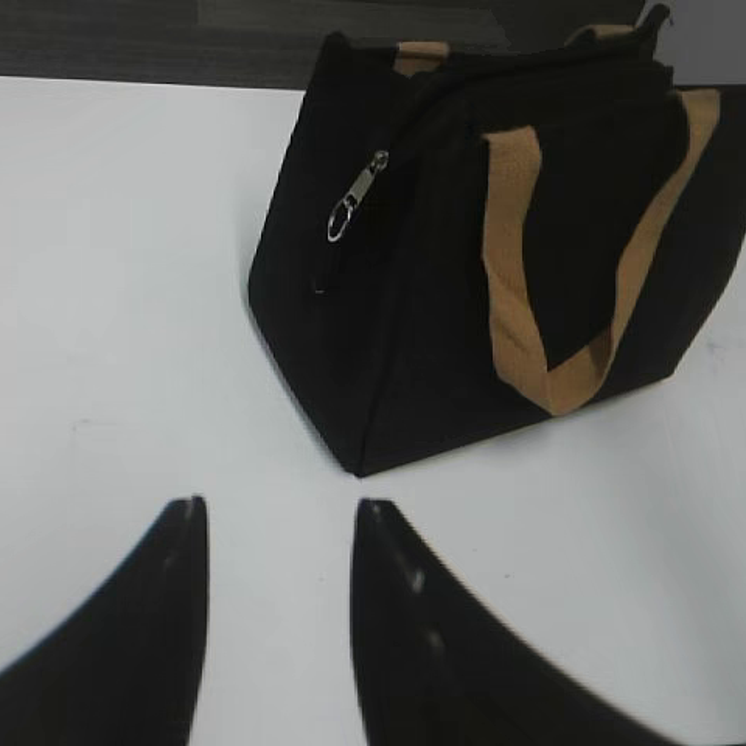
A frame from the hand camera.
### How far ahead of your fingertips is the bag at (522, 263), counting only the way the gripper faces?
0.217 meters more.

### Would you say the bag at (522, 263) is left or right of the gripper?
That's right.

